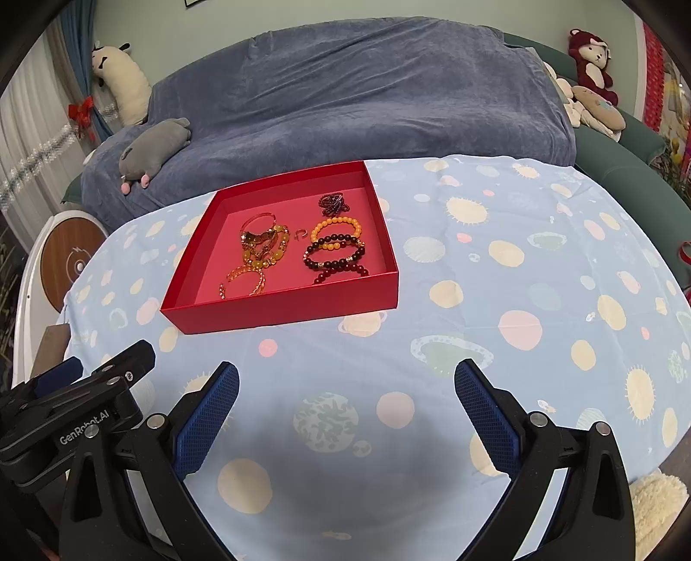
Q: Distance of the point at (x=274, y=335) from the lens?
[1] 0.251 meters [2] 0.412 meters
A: 1
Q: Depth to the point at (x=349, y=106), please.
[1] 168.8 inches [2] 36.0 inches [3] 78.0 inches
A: 2
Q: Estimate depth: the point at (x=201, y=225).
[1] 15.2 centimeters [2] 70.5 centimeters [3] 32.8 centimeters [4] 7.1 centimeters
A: 3
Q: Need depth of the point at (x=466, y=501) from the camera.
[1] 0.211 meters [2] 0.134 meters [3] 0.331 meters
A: 2
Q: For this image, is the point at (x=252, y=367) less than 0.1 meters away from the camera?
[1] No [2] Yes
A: 1
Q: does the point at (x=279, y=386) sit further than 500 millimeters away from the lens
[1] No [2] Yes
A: 1
